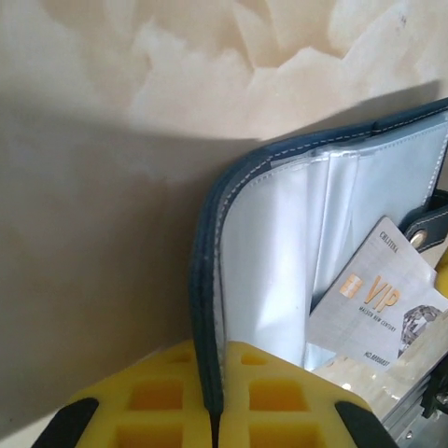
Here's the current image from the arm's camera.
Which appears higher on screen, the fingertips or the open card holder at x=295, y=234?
The open card holder at x=295, y=234
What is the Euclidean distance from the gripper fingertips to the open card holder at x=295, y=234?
Around 4.2cm
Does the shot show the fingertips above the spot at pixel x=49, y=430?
Yes
